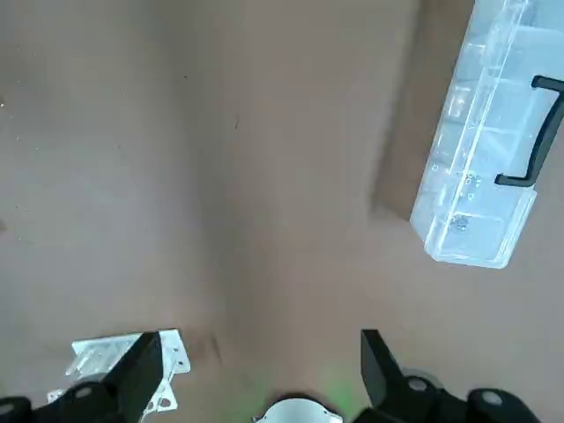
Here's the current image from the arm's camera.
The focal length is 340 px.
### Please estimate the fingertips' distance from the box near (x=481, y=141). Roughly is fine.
0.41 meters

